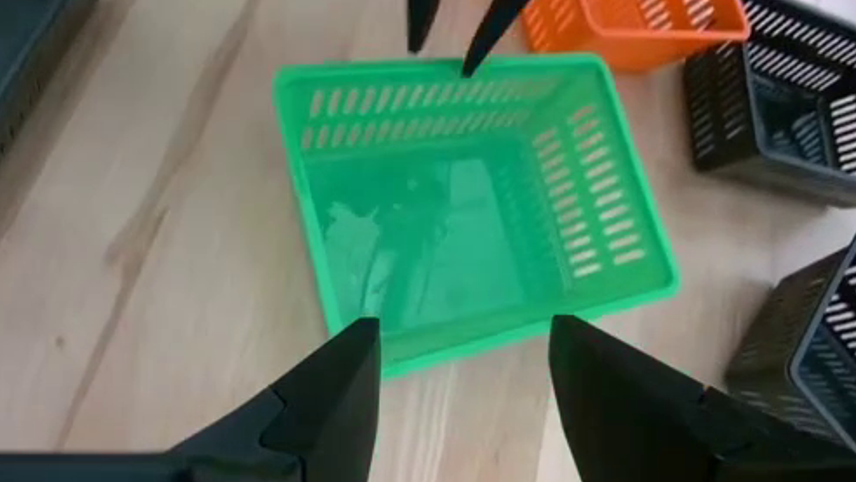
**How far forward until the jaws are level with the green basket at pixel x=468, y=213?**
about 16.4 cm

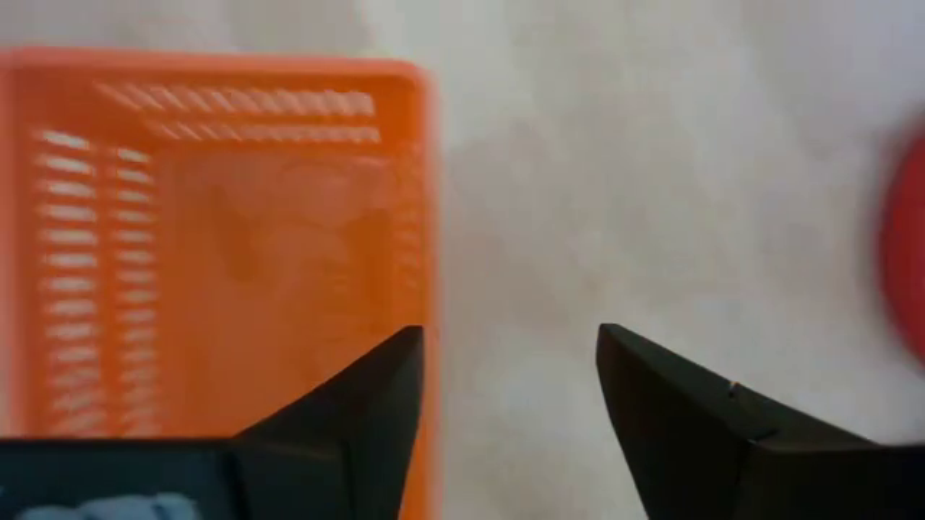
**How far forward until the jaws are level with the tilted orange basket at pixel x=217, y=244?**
about 7.0 cm

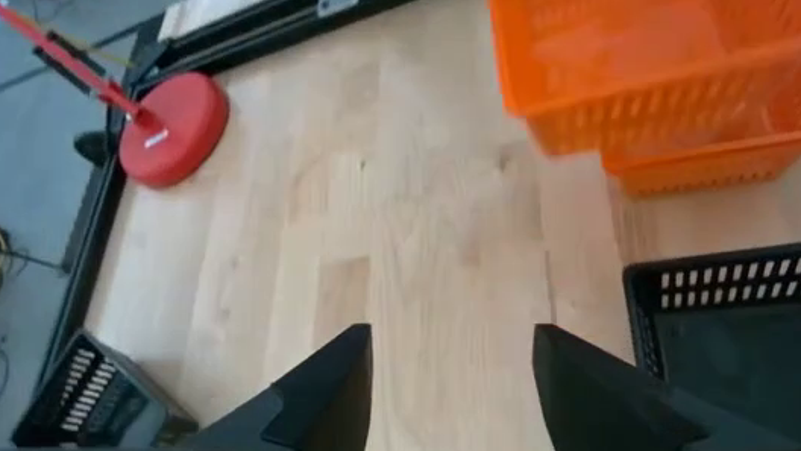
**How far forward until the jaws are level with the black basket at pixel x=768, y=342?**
about 14.0 cm

